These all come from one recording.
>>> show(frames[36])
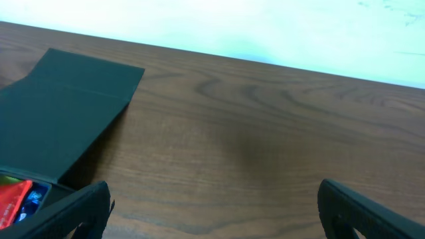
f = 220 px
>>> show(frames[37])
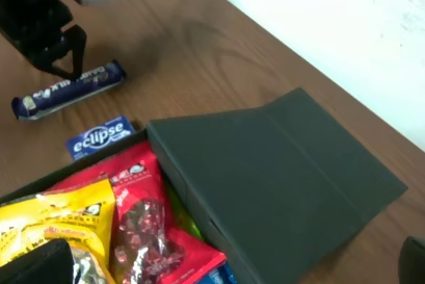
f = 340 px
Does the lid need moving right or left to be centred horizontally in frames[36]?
right
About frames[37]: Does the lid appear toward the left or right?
right
